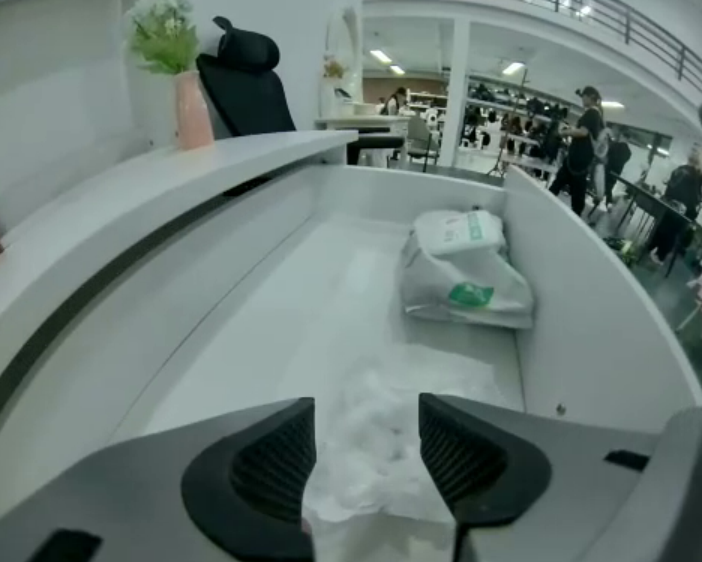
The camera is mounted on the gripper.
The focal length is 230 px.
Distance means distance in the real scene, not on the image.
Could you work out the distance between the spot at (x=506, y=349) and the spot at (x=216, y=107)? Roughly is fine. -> about 76 centimeters
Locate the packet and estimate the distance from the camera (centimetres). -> (x=467, y=267), 17 centimeters
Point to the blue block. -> no blue block in view
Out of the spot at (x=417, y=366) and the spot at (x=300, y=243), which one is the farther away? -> the spot at (x=300, y=243)
